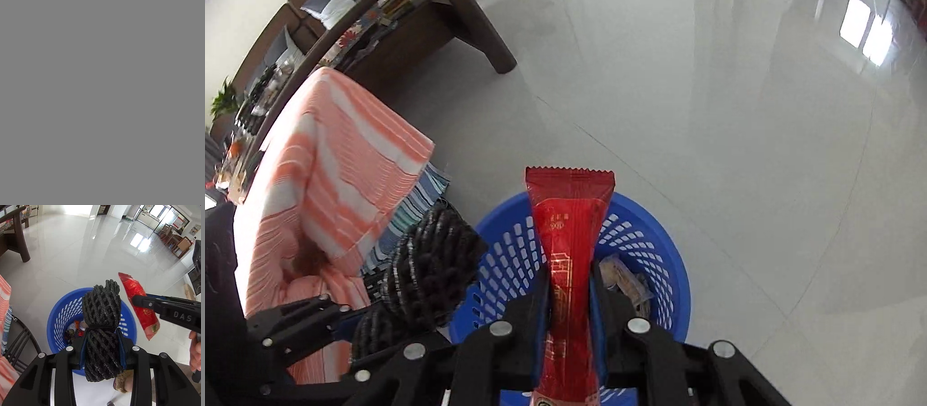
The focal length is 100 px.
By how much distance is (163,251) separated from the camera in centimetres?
165.9

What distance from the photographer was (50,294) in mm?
475

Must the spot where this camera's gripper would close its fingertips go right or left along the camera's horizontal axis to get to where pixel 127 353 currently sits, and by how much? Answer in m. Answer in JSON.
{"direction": "right", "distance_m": 0.018}

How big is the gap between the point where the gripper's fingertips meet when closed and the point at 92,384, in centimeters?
39.4

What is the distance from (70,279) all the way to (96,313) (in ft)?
1.706

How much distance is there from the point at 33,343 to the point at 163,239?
4369 mm

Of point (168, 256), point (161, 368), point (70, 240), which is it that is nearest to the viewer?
point (161, 368)

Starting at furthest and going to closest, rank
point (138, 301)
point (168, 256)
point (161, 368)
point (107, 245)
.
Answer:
point (168, 256)
point (107, 245)
point (138, 301)
point (161, 368)

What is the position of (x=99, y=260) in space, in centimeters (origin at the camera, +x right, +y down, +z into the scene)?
(-1.0, -36.7, 71.1)

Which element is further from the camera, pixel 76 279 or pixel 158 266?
pixel 158 266

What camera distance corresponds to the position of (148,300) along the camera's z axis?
0.374ft

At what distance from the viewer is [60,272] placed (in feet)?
1.817

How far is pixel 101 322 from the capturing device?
0.308 feet

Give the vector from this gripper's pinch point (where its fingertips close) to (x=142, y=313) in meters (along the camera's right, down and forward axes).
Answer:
(0.059, -0.027, 0.000)

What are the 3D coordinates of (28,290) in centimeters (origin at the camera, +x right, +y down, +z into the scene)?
(-42.8, -8.9, 43.8)

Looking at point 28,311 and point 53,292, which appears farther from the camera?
point 53,292

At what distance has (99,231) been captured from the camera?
3.368 feet

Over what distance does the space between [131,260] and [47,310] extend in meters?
0.877

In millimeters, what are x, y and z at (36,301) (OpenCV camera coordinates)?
(-347, -23, 432)

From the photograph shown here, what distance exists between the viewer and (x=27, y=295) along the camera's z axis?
1.405 feet

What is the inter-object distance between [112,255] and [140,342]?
29.93 inches

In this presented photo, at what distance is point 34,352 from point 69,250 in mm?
768

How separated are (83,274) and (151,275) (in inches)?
27.88

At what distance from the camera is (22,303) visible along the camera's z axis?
39.7cm

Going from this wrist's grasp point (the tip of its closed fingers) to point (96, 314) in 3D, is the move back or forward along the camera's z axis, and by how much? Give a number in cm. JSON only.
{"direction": "back", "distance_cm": 3.5}

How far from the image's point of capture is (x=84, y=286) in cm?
56.2

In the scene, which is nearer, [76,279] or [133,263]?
[76,279]
